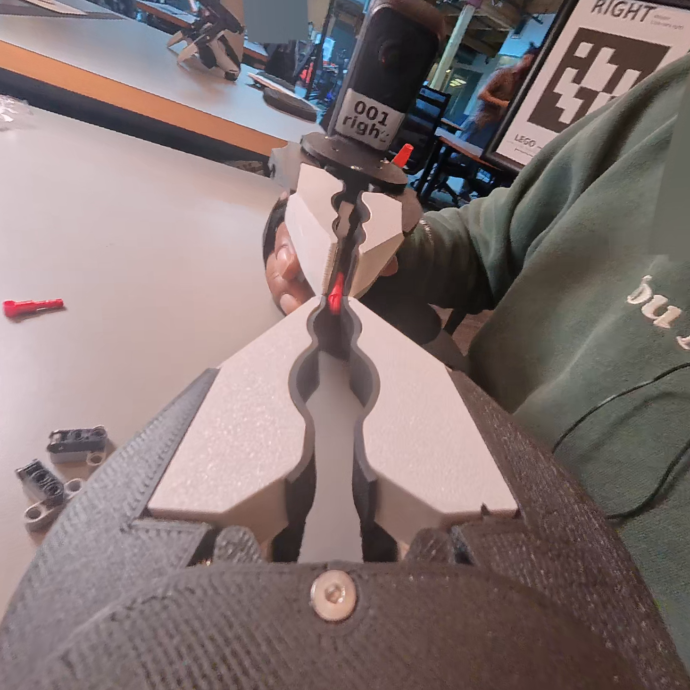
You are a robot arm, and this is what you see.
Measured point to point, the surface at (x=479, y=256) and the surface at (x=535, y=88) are 20.2in apart.
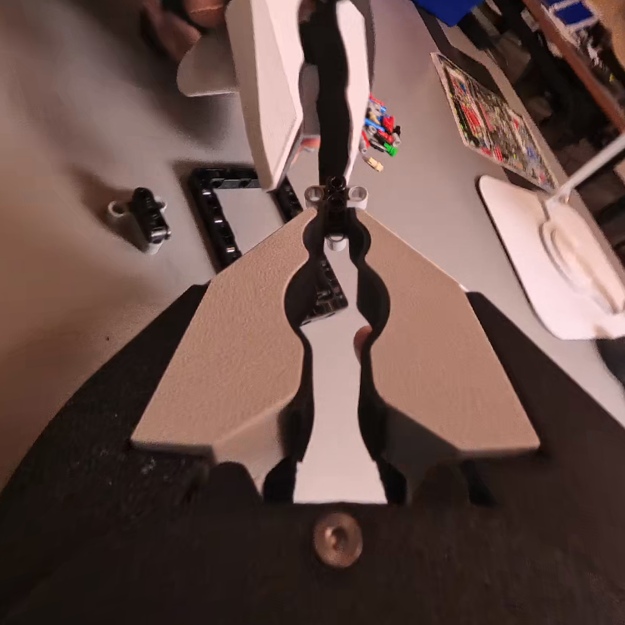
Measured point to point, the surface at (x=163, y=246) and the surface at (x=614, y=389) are 14.8in apart.
